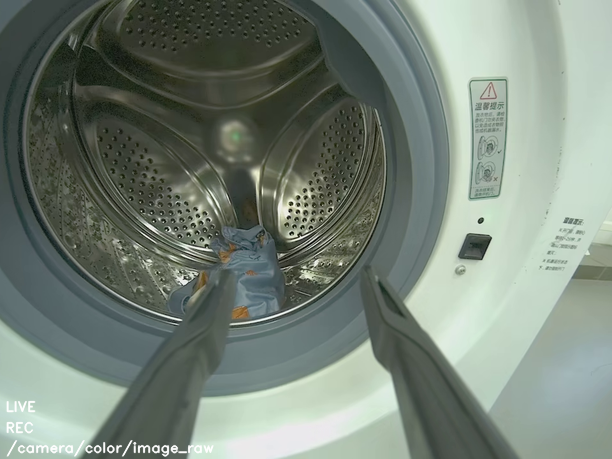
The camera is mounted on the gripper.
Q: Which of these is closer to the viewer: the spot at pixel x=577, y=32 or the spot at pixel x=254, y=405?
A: spot at pixel x=577, y=32
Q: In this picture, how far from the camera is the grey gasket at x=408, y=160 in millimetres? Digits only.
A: 204
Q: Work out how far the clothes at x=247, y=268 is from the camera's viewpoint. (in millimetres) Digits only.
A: 442
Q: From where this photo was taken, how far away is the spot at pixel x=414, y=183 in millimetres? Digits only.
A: 210
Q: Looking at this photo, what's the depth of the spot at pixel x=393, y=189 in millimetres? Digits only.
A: 235
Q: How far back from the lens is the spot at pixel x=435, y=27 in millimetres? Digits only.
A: 166
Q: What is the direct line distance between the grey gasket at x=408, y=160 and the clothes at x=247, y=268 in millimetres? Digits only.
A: 299
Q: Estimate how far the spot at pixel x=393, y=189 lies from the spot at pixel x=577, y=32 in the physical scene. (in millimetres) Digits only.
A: 138
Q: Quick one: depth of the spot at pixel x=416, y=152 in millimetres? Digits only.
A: 199
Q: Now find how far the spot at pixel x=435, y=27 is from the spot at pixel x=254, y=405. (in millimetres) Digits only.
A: 327
